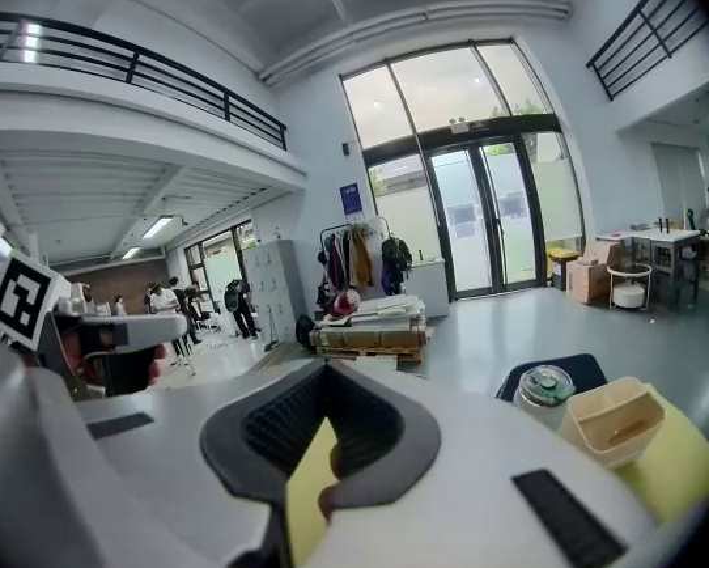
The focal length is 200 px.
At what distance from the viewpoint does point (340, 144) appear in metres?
2.81

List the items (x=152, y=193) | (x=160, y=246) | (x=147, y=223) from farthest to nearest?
1. (x=160, y=246)
2. (x=147, y=223)
3. (x=152, y=193)

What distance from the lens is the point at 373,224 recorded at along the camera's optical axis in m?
2.71

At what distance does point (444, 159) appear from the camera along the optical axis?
8.917ft

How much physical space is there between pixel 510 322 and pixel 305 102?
473.4cm

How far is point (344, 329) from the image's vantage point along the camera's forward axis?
218.3 cm

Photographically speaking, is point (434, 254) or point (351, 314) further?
point (434, 254)

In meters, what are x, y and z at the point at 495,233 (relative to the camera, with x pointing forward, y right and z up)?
(2.772, 2.229, 0.743)

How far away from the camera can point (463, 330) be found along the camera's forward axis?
2298 mm

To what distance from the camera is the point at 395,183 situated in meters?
3.00

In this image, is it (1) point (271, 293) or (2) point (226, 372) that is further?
(1) point (271, 293)

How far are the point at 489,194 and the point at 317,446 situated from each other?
11.843 ft

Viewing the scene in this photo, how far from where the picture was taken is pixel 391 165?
2.94 m

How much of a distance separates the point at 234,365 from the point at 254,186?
122.72 inches

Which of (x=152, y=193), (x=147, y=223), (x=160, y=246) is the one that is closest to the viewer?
(x=152, y=193)

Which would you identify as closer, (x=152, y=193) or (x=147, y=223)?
(x=152, y=193)

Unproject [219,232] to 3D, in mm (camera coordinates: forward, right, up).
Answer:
(4150, -3364, 1260)

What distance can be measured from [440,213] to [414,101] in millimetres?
1997

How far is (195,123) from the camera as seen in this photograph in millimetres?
1130

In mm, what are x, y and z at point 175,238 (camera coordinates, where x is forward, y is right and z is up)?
(4261, -5101, 1221)

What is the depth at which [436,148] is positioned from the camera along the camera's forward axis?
2.67 metres

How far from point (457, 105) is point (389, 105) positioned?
3.764 ft

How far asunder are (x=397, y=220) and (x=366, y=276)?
1167mm
